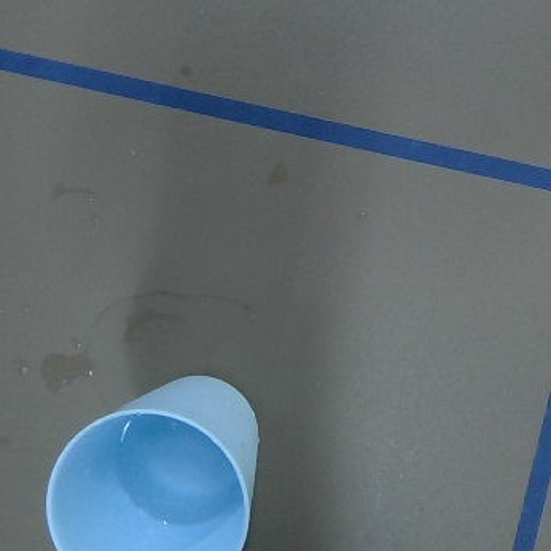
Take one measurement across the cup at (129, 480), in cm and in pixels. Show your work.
Actual size ≈ 7.7 cm
Endpoints: (50, 480), (254, 480)
Apparent size = 254 - 50 = 204 px
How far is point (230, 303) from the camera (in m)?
0.354
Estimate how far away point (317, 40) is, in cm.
34.5
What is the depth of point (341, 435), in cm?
35.7
